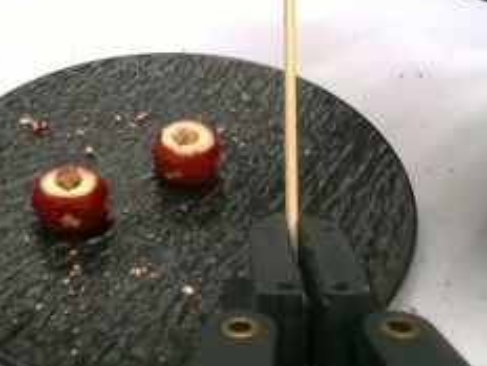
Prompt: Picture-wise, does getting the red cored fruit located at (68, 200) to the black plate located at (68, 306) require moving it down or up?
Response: Down.

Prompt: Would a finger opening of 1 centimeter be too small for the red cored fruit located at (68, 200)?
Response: Yes.

